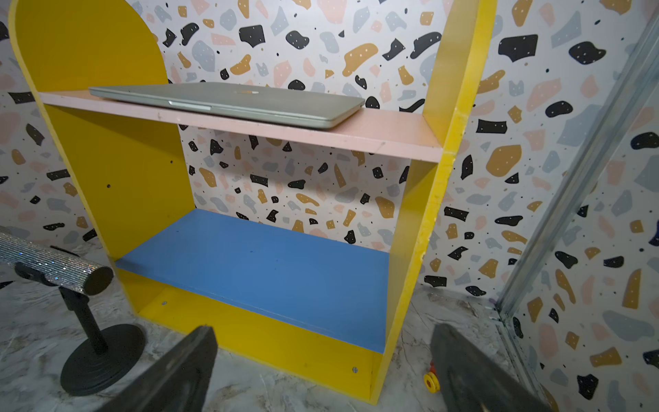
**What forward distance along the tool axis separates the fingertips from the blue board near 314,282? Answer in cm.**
24.6 centimeters.

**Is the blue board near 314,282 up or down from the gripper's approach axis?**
Down.

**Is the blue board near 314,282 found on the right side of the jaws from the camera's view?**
No.

